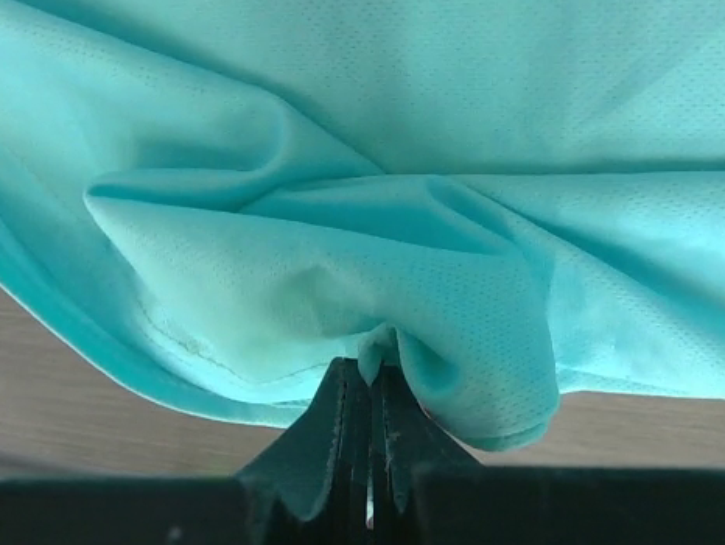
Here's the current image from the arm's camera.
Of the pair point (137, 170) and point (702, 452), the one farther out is point (702, 452).
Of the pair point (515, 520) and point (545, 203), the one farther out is point (545, 203).
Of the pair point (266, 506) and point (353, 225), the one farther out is point (353, 225).
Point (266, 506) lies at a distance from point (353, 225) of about 122 millimeters.
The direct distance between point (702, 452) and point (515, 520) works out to 203 millimeters.
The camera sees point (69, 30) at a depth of 144 millimeters.
